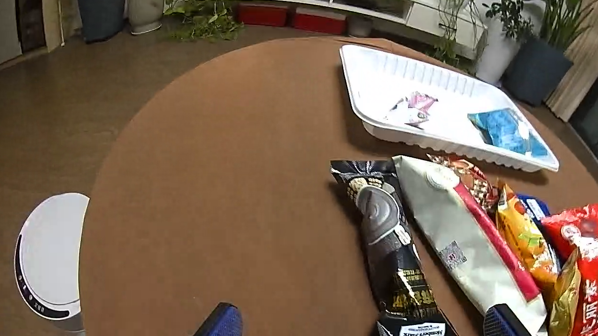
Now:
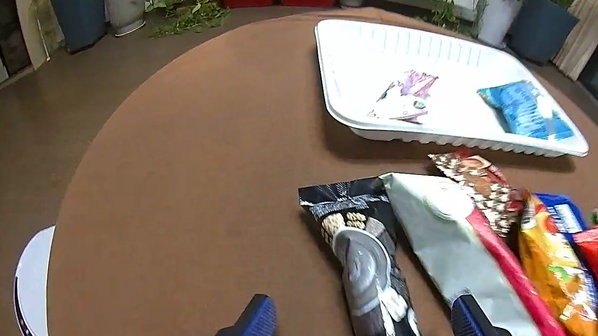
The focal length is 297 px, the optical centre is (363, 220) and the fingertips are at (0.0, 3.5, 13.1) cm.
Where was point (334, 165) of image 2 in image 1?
[354, 153]
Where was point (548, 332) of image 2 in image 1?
[518, 275]
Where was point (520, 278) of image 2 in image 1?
[495, 232]
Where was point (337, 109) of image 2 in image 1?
[360, 109]
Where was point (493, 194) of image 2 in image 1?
[475, 186]
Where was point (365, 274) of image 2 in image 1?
[382, 214]
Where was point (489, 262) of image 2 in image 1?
[471, 219]
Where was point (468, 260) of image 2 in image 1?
[455, 218]
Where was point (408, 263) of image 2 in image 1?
[409, 225]
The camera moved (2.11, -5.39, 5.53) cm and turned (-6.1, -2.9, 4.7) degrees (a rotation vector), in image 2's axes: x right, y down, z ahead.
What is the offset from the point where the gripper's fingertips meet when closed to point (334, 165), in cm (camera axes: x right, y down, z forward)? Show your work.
Match in image 1: (354, 153)
Lens distortion: small
Without the rotation = (354, 153) rotated by (6.1, 2.9, -4.7) degrees = (362, 119)
Disparity in y = 119 - 165 = -46 px
Pixels from centre = 119 - 220 = -101 px
Depth = (focal length · move down - pixels from centre · move ahead) / disparity = (297 · (-5.39) - (-101) · 5.53) / (-46) = (-1600.83 - (-558.53)) / (-46) = -1042.3 / (-46) = 22.7 cm
Right of the camera = (x - centre x) · depth / focal length = (334 - 363) · 22.7 / 297 = -2.2 cm
Down from the camera = (y - centre y) · depth / focal length = (165 - 220) · 22.7 / 297 = -4.2 cm
Offset = (right, down, depth) - fingertips = (-2.2, -4.2, 22.7) - (0.0, 3.5, 13.1) = (-2.2, -7.7, 9.6) cm
Between the fingers? no
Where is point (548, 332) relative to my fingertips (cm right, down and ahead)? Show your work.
Match in image 1: (518, 275)
Lens distortion: too large to triangulate
Estimated depth ≈ 14.0 cm
Right of the camera ≈ 10.8 cm
Down from the camera ≈ 6.6 cm
Offset = (right, down, depth) - fingertips = (10.8, 6.6, 14.0) - (0.0, 3.5, 13.1) = (10.8, 3.1, 0.9) cm
Between the fingers? no
